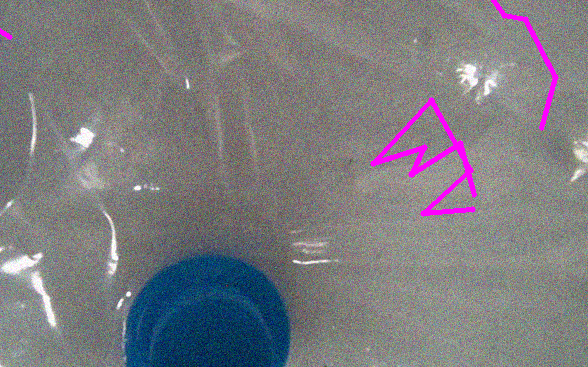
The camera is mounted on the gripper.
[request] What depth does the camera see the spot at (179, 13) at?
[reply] 10.0 centimeters
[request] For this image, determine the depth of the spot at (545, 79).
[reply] 14.4 centimeters
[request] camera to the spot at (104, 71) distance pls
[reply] 9.3 centimeters
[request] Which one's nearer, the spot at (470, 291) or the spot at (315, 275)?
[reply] the spot at (315, 275)
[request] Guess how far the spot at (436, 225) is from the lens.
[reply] 13.2 centimeters
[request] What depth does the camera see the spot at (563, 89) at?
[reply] 14.6 centimeters
